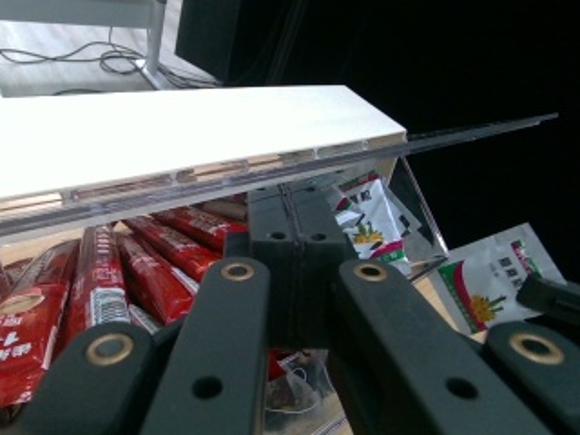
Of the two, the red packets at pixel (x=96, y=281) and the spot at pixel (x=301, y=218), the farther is the red packets at pixel (x=96, y=281).
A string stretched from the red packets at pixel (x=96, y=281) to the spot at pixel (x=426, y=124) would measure 134.0 cm.
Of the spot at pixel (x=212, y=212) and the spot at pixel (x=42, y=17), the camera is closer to the spot at pixel (x=212, y=212).
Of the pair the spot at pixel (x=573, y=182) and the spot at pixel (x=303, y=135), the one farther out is the spot at pixel (x=573, y=182).
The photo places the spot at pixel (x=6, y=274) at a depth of 17.0 cm.
